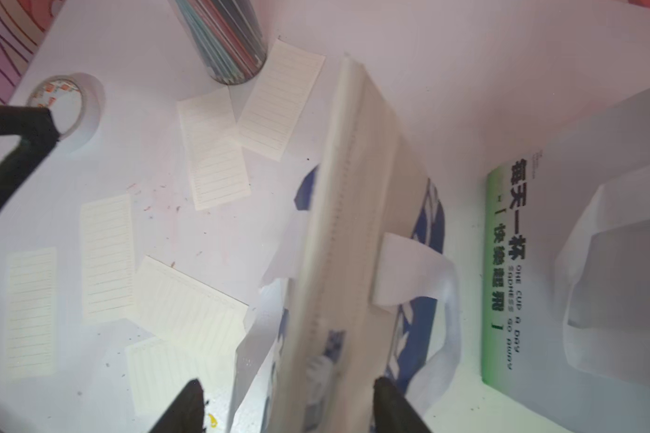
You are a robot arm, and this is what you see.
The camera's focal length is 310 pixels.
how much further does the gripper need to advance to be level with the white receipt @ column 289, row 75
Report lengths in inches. 14.8 in
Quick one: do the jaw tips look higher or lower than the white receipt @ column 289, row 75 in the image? lower
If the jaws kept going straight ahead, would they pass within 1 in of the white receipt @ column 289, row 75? no
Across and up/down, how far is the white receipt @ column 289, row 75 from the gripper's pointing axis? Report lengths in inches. left 0.3 in, then up 2.3 in
